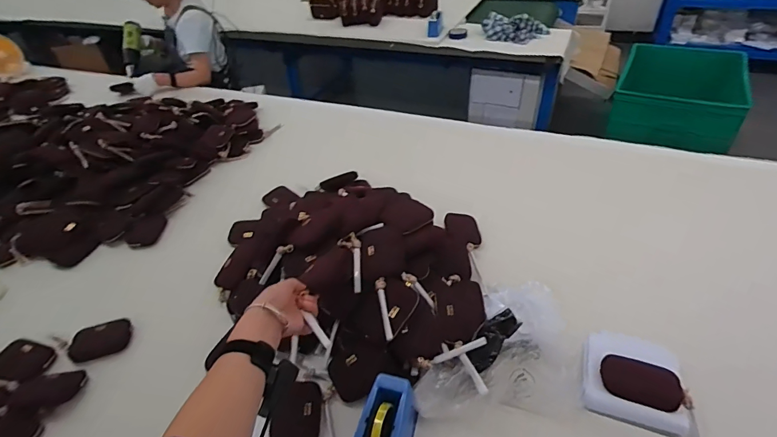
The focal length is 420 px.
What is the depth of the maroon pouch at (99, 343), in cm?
87.8
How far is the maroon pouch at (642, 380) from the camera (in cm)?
70.6
